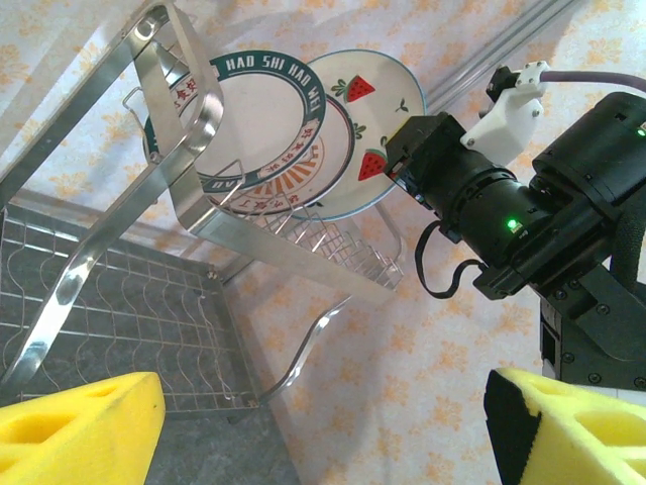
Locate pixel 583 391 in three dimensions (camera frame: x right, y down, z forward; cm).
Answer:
(5.2, 2.9, 7.7)

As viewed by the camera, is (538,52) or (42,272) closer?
(42,272)

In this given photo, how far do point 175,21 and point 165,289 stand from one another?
45.0cm

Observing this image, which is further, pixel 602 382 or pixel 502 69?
pixel 502 69

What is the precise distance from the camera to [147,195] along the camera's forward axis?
0.995 feet

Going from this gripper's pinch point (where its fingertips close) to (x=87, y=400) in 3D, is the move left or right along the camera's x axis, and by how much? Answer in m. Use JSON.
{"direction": "left", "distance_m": 0.046}

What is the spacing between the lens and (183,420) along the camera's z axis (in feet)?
1.95

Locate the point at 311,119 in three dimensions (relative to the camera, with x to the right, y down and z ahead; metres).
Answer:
(-0.006, -0.113, 0.362)

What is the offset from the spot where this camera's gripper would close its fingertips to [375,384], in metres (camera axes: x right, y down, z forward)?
(0.108, 0.230, 0.652)

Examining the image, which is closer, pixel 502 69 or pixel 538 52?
pixel 502 69

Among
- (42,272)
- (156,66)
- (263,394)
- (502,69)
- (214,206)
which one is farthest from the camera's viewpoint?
(263,394)

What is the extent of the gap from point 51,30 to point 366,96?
0.34m

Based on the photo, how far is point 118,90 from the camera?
0.49 meters

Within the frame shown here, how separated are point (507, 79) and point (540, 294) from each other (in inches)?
6.71

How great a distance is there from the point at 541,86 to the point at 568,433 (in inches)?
12.39

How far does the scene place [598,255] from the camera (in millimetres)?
235

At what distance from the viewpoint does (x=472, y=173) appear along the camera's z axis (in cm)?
28.8

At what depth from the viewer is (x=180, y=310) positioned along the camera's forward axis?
2.205 ft

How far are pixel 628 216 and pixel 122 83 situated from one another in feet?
1.72

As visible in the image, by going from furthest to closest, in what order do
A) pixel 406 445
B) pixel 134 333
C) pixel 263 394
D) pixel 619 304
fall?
pixel 406 445, pixel 263 394, pixel 134 333, pixel 619 304

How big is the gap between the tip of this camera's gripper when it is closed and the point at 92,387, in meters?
0.05

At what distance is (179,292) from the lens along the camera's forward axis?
2.291 feet

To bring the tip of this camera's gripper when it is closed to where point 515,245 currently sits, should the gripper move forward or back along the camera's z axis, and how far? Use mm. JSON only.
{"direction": "forward", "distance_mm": 153}

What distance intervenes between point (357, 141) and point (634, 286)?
28.2cm

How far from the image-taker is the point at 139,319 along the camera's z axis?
1.941ft

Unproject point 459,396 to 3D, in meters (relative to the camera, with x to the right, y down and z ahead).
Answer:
(0.241, 0.260, 0.671)

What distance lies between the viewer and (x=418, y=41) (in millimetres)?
645
